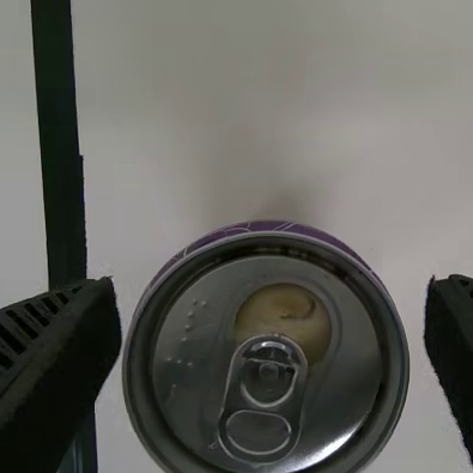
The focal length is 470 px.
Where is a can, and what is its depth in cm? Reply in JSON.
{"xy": [266, 364], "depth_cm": 9.0}
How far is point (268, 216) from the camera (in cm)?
23.7
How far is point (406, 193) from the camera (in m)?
0.24
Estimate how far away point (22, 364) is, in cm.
8.2
